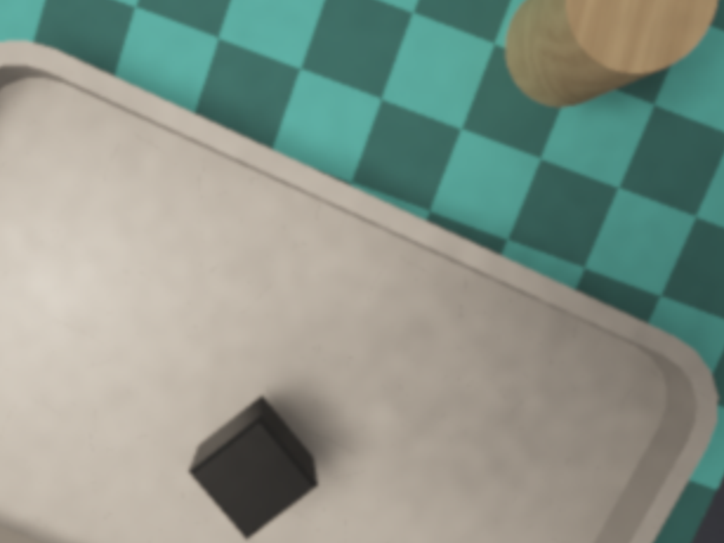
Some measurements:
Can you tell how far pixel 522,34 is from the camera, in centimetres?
21.9 cm
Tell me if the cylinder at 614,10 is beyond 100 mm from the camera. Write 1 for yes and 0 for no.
1
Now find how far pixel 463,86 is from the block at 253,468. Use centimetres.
14.8 cm
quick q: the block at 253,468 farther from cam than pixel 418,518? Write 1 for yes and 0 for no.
0
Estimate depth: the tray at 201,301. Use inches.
8.7 in
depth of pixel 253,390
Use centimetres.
22.4 cm
